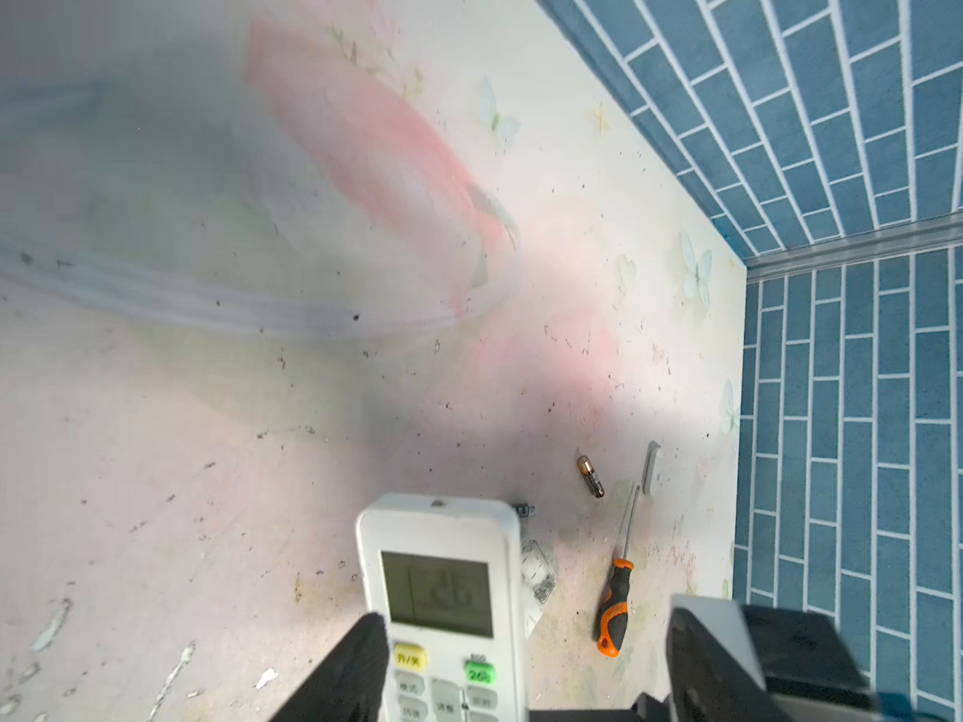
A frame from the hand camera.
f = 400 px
Question: Lateral shift needed to align the end effector with the screwdriver at (612, 618)?
Answer: Just about 86mm to the right.

Question: How far ahead of the fingertips is the screwdriver at (612, 618), measured along the gripper's pointing direction?
Answer: 186mm along the approach axis.

